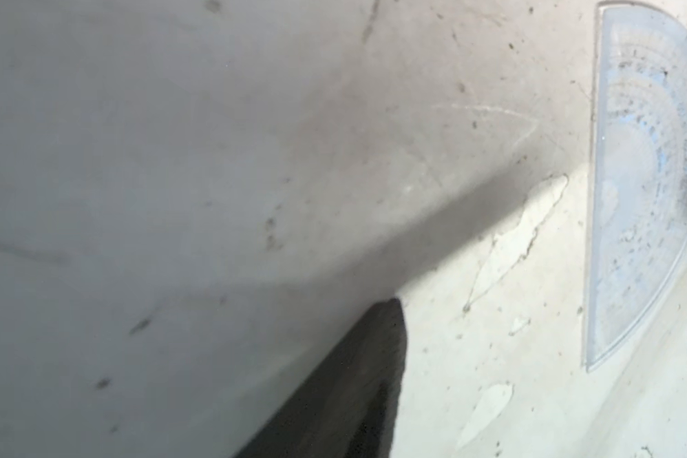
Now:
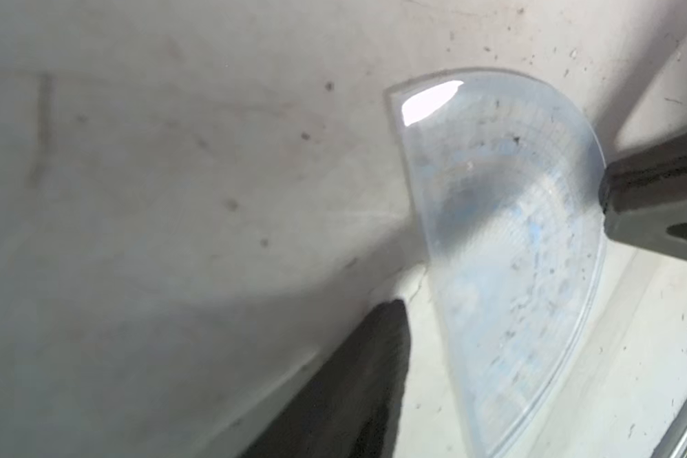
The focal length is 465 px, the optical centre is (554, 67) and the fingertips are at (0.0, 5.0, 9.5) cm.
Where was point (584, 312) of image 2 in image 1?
[677, 259]
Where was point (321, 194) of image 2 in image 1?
[513, 96]
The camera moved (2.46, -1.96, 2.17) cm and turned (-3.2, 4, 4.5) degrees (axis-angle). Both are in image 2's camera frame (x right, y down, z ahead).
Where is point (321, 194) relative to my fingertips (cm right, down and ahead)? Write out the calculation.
In image 1: (513, 96)
Lens distortion: small
Without the rotation = (513, 96) rotated by (3.2, -4, -4.5) degrees = (482, 75)
Shift in x = 482 - 321 = 161 px
Pixels from centre = 482 - 554 = -72 px
Depth = (focal length * move right - pixels from centre * move ahead) / shift = (465 * 2.46 - (-72) * 2.17) / 161 = (1143.9 - (-156.24)) / 161 = 1300.14 / 161 = 8.1 cm
Right of the camera = (x - centre x) * depth / focal length = (321 - 554) * 8.1 / 465 = -4.1 cm
Down from the camera = (y - centre y) * depth / focal length = (194 - 67) * 8.1 / 465 = 2.2 cm
From the fingertips = (right, down, depth) - fingertips = (-4.1, 2.2, 8.1) - (0.0, 5.0, 9.5) = (-4.1, -2.8, -1.4) cm
Between the fingers? no
